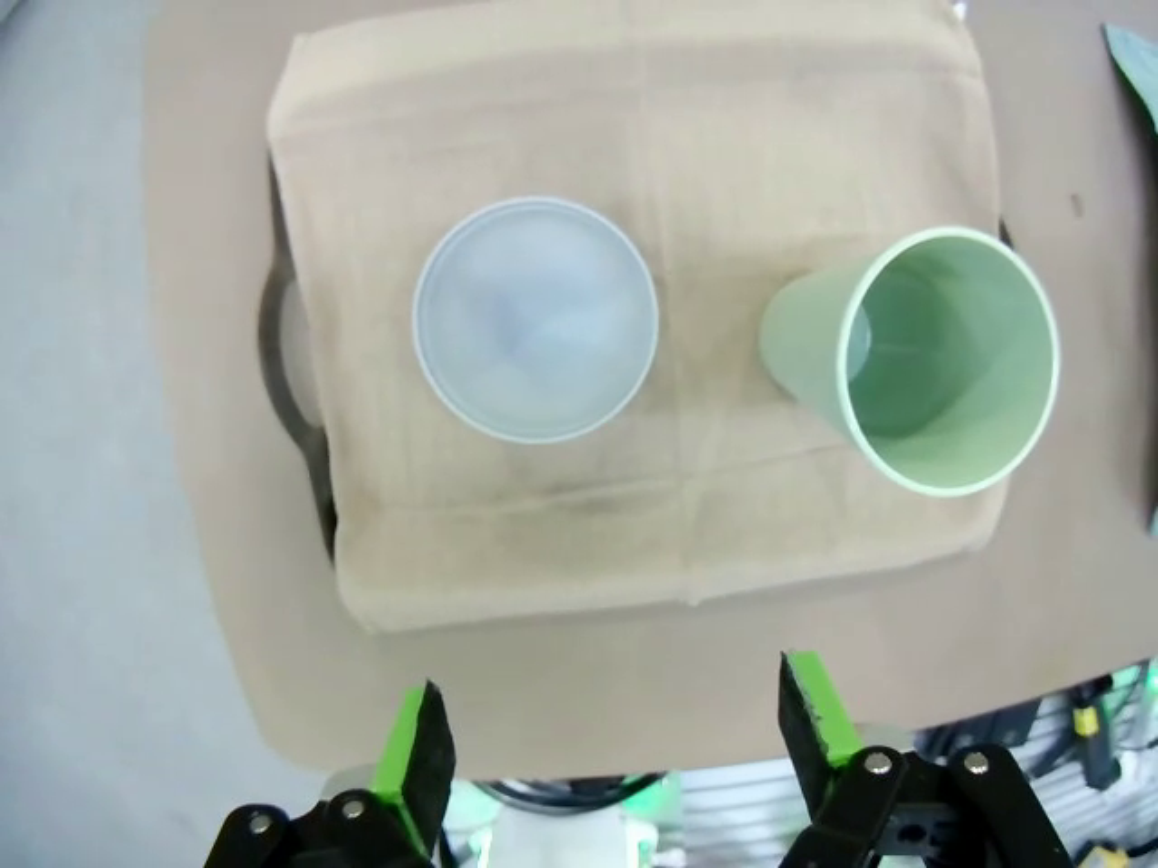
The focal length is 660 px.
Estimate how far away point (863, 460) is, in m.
0.377
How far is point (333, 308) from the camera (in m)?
0.345
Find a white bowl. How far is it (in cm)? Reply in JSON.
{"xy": [536, 311], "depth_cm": 33.4}
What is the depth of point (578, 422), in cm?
32.5
